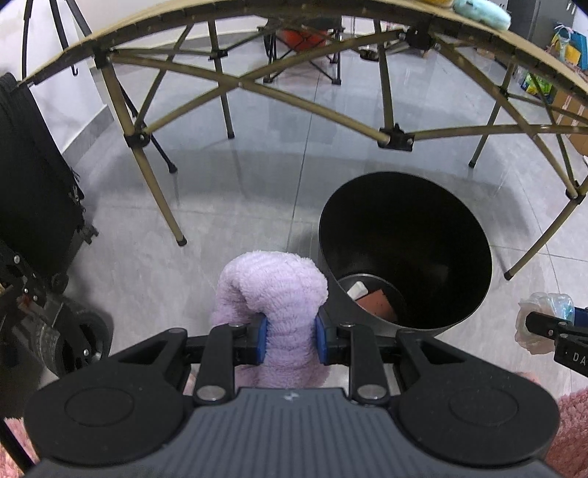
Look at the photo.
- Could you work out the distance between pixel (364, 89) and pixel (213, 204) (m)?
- 0.854m.
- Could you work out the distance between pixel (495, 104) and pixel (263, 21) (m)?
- 1.547m.
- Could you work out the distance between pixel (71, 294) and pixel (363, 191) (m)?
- 0.731m.
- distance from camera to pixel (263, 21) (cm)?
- 134.9cm.
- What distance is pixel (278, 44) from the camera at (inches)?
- 53.1in.
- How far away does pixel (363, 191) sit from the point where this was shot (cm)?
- 35.6cm.
